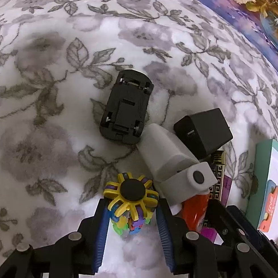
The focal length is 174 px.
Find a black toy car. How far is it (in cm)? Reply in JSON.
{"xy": [126, 112], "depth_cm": 13.5}
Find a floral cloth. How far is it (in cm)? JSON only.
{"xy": [18, 134], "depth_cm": 13.3}
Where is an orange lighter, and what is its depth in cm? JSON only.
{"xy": [195, 211], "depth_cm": 12.7}
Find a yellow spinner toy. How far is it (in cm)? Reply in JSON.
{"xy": [130, 200], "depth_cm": 10.9}
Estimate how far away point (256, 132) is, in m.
0.207
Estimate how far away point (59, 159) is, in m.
0.141
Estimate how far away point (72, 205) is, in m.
0.138
